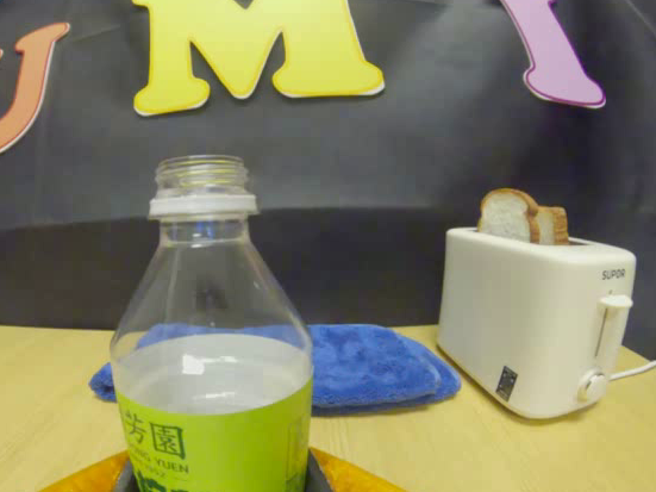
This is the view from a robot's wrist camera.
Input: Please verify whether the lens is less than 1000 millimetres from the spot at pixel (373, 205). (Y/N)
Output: Y
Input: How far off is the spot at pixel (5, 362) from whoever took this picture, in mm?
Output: 347
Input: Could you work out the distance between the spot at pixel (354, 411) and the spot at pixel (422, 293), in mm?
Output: 244
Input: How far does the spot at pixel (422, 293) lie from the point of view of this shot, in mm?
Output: 516
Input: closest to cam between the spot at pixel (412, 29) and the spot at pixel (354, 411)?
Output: spot at pixel (354, 411)
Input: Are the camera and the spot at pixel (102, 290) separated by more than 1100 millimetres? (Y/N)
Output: N
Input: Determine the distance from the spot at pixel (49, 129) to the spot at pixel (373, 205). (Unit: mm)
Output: 543
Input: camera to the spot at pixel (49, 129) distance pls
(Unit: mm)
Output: 492
